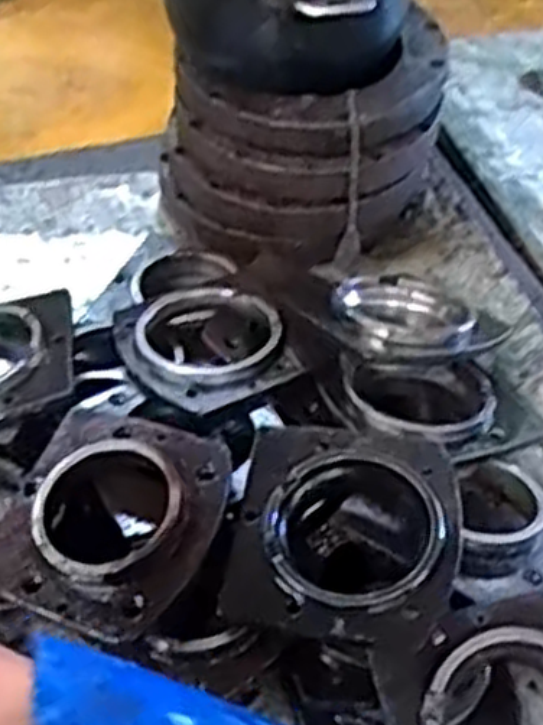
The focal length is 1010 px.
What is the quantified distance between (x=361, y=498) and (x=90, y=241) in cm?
39.2

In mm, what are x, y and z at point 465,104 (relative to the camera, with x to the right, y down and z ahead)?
(207, -272, 1118)

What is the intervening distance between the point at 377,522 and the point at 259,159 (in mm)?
349

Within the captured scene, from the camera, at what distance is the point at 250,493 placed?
0.685m

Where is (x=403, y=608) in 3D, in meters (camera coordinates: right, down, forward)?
(0.083, 0.156, 0.629)

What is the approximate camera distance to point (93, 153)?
1.044 metres

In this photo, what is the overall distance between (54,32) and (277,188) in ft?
1.657

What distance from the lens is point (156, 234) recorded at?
96.8 cm

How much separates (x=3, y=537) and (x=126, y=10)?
0.850 m

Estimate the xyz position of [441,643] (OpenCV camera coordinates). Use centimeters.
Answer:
(10.6, 17.6, 62.4)

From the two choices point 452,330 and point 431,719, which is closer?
point 431,719

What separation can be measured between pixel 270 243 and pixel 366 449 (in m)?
0.320

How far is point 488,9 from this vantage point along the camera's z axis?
1372 millimetres

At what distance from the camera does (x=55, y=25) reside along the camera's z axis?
1268 millimetres

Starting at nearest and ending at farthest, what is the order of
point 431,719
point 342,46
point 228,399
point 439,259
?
1. point 431,719
2. point 228,399
3. point 342,46
4. point 439,259

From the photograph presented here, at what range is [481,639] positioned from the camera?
623 millimetres

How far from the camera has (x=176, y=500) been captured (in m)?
0.647

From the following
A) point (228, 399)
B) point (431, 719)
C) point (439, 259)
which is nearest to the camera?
point (431, 719)

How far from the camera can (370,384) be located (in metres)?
0.836

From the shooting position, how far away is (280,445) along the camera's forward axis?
705mm

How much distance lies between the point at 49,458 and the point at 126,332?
0.148m

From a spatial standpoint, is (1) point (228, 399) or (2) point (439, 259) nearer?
(1) point (228, 399)
